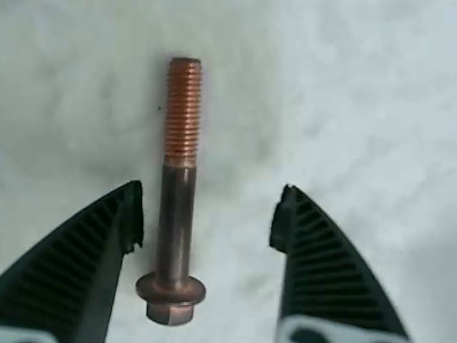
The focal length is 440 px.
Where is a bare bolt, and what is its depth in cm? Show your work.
Location: (178, 198)
Endpoints: (171, 60), (171, 324)
Size in pixels = 324 - 60 = 264 px
Physical size: about 7.8 cm
Distance = focal length * physical size / size in pixels = 440 * 7.8 / 264 = 13.0 cm
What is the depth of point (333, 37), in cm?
13.7
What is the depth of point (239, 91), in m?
0.135
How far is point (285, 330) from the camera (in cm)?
7.9
